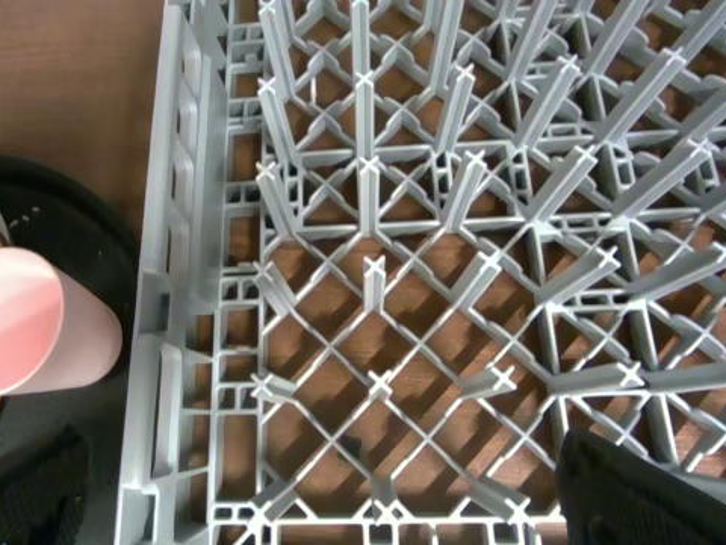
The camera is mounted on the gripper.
(1) What distance separates the point at (711, 512) from the camera? Use inches.
Solution: 2.6 in.
(2) What distance separates the point at (183, 174) from the camera? Use inches.
Solution: 11.0 in.
(3) Report the depth value at the point at (463, 377). Use inches.
Solution: 11.7 in.
(4) For my depth test, please say which of the point at (177, 270) and the point at (625, 374) is the farther object.
Solution: The point at (177, 270).
(5) For this image, determine the depth of the point at (2, 433). Use inches.
Solution: 11.7 in.
(6) The point at (212, 305) — depth? Use inches.
Solution: 11.7 in.
